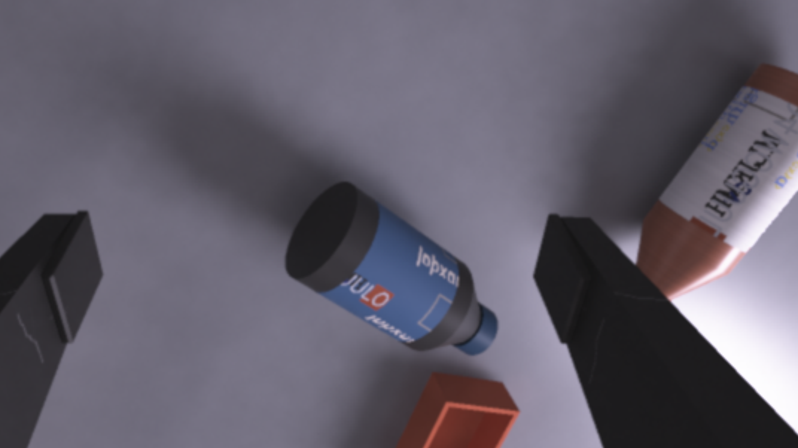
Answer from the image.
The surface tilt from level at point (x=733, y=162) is 64°.
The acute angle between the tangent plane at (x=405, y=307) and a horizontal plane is 1°.
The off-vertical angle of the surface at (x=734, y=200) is 52°.
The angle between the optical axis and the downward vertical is 34°.
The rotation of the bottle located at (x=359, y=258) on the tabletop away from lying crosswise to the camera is 43°.
